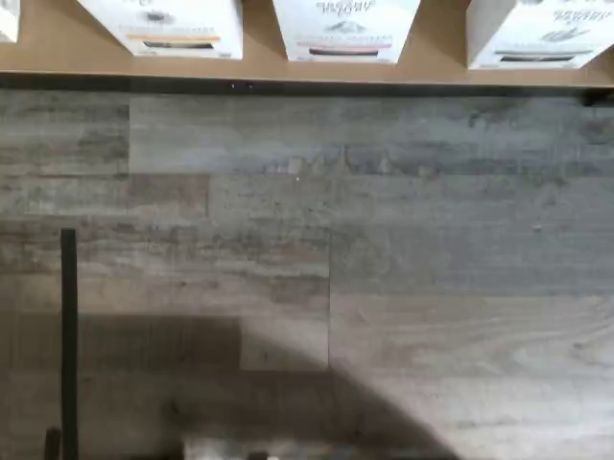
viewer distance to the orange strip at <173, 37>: 57.4 centimetres
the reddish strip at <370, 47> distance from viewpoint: 57.5 centimetres
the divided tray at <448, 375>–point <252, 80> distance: not found
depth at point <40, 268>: 71.1 centimetres
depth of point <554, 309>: 69.2 centimetres
